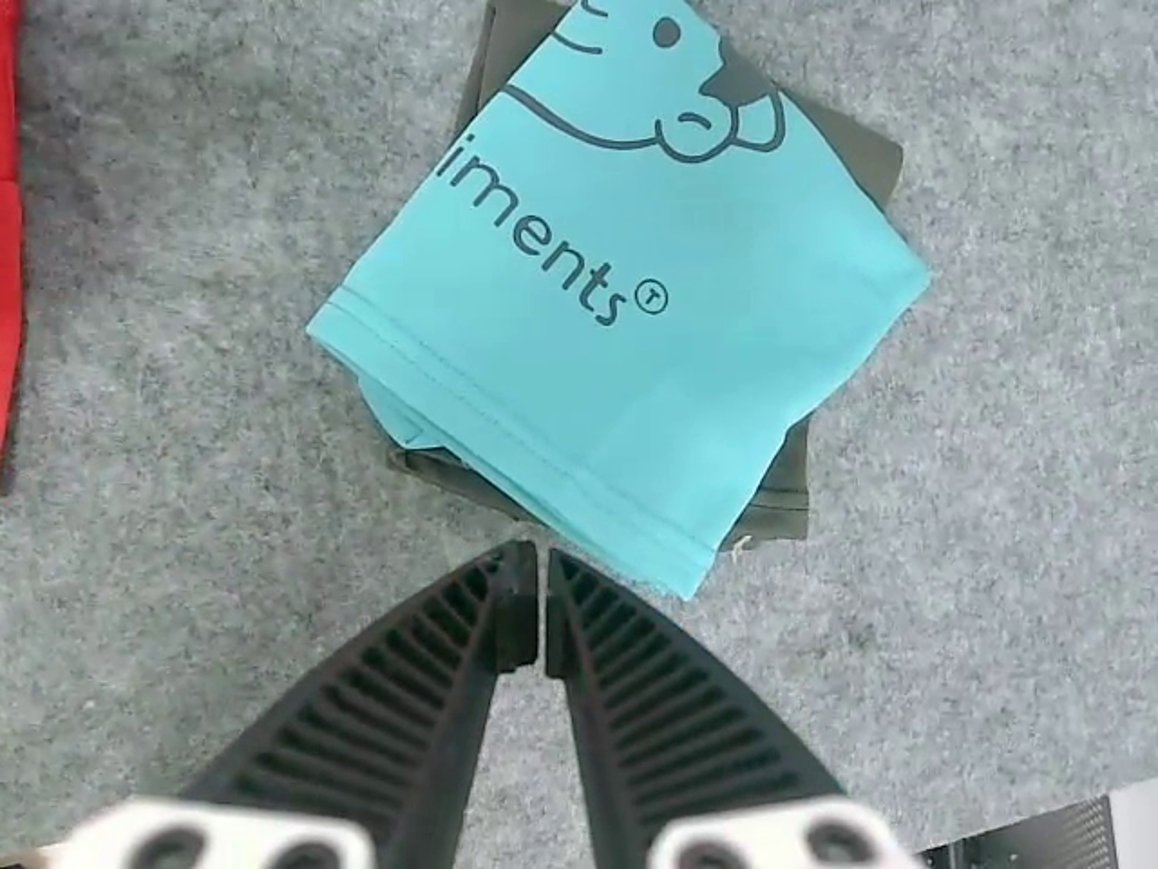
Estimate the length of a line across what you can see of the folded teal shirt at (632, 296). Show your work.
True size ≈ 13.8 cm
Opposite edges: (450, 147), (791, 425)
Apparent size = √((791 - 450)² + (425 - 147)²) = 440 px
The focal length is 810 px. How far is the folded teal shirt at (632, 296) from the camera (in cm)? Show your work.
Distance = focal length · true size / apparent size = 810 · 13.8 / 440 = 25.4 cm
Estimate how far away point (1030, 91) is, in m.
0.345
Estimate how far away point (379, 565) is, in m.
0.285
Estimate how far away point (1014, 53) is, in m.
0.342
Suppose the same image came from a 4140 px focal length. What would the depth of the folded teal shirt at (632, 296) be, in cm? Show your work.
Distance = focal length · true size / apparent size = 4140 · 13.8 / 440 = 129.8 cm
